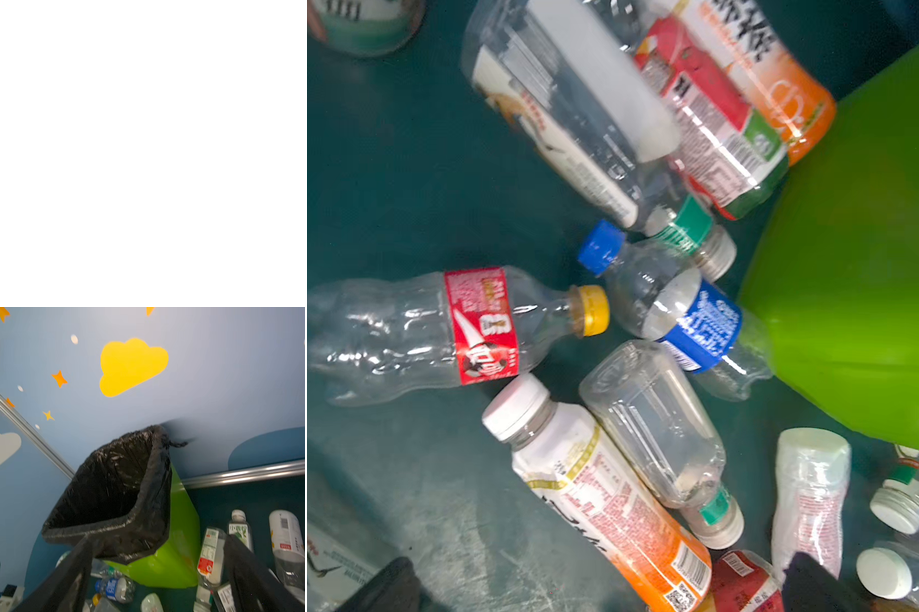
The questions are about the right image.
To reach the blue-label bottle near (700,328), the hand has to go right.
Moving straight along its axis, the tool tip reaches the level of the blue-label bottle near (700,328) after 158 mm.
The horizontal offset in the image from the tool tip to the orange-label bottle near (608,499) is 8 mm right.
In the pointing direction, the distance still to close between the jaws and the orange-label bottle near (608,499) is 101 mm.
